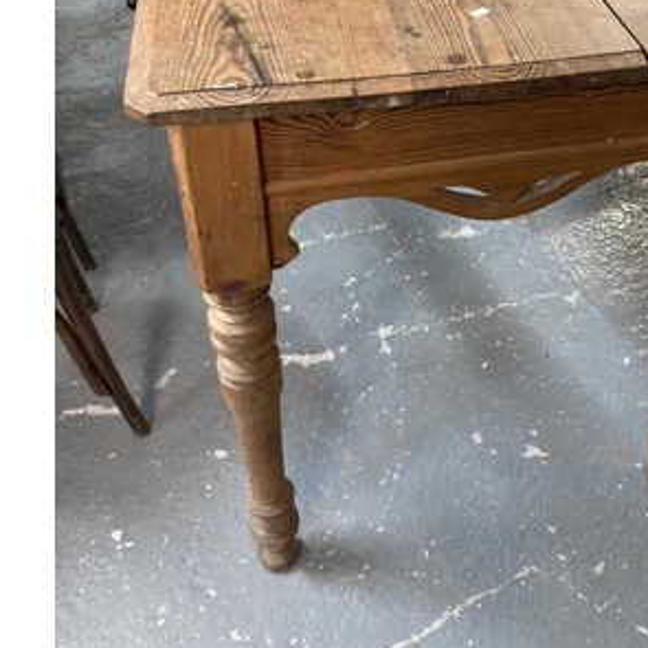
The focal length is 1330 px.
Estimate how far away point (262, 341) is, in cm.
201.2
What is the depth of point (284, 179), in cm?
189.1
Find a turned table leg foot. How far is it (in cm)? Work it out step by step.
Pixel: (258, 416)
Edges: (238, 293), (280, 570)
Size in pixels = sqrt((280 - 238)**2 + (570 - 293)**2) = 280 px
Real size ~ 43.0 cm
Distance from the camera = focal length * real size / size in pixels = 1330 * 43.0 / 280 = 204.2 cm
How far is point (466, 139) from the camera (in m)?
1.924
